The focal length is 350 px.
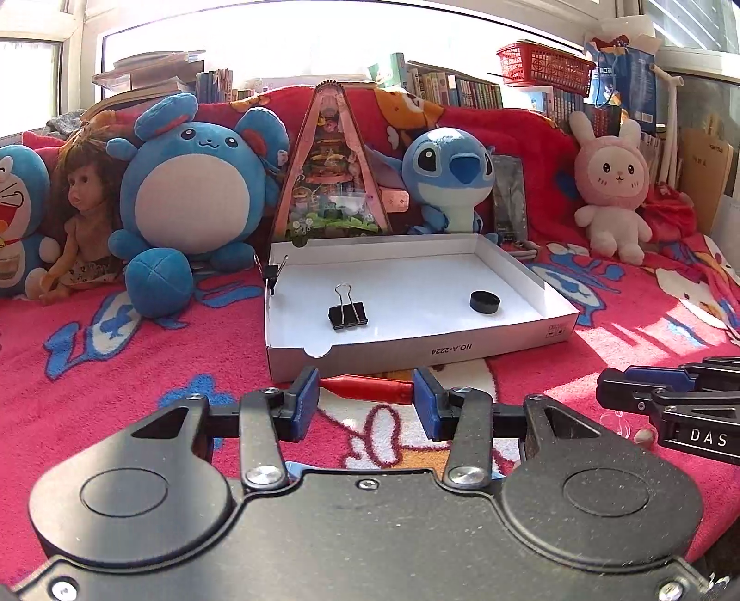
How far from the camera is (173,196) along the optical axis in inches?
13.66

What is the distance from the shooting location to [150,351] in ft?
0.91

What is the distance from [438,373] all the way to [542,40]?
89.8cm

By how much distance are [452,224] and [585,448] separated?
0.46m

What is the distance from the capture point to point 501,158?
21.99 inches

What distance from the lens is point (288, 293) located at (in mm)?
377

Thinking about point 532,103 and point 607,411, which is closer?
point 607,411

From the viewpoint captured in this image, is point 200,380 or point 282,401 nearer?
point 282,401

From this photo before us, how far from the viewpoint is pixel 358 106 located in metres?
0.50

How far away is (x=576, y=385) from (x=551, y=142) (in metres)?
0.50

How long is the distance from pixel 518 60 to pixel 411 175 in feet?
1.32

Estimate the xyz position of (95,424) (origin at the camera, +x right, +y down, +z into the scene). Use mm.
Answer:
(-211, 104, 190)

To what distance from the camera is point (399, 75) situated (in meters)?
0.52

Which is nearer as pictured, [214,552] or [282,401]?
[214,552]

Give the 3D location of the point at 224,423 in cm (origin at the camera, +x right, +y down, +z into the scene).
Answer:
(-4.2, 3.9, 9.1)

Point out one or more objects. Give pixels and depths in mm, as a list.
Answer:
- black binder clip (348, 314): 329 mm
- black round cap (484, 303): 362 mm
- white shallow box (559, 323): 303 mm
- blue round mouse (194, 185): 356 mm
- triangular diorama tin (331, 175): 448 mm
- doll (83, 203): 335 mm

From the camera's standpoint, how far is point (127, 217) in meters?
0.34

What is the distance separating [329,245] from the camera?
450 mm
